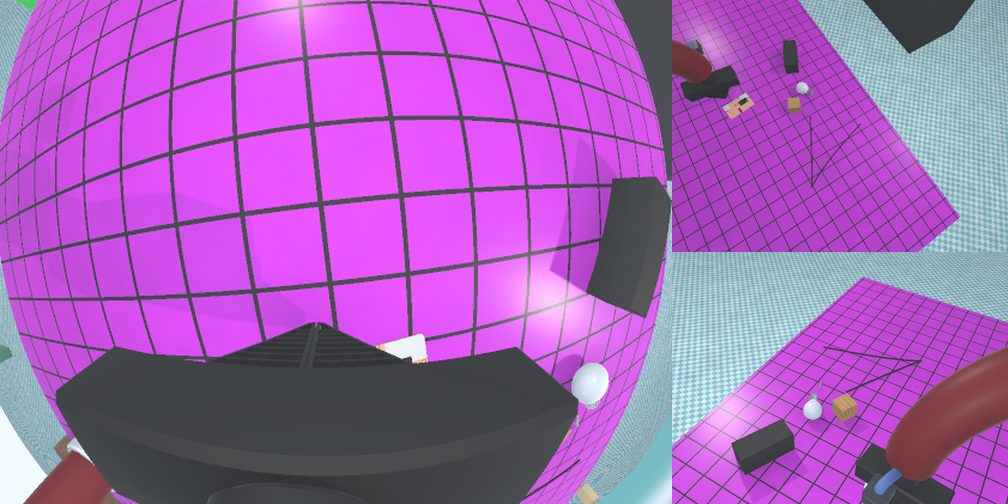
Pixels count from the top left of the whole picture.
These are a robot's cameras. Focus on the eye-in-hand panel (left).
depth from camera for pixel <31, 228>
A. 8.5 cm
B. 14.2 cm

B

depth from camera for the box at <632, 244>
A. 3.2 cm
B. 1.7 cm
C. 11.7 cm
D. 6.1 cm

C

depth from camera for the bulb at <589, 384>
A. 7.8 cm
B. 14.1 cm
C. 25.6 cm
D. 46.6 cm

B

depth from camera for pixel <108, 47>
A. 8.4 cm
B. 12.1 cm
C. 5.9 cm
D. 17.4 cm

B

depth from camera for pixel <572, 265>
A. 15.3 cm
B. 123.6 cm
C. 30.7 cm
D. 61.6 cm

A

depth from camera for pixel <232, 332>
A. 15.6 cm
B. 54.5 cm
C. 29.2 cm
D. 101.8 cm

A

